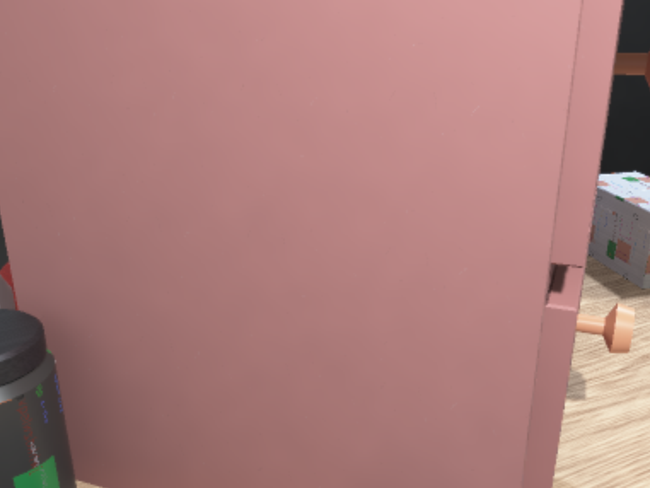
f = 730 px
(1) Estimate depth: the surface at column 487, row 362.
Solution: About 11.0 in.
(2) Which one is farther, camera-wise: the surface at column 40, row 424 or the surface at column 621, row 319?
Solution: The surface at column 621, row 319.
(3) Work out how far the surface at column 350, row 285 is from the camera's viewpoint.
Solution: About 11.4 in.
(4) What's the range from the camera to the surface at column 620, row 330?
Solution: About 15.1 in.
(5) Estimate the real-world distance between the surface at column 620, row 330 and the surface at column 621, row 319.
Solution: About 0.2 in.
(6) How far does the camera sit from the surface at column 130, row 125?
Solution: About 11.9 in.
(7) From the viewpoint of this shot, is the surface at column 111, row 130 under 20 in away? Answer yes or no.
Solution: Yes.
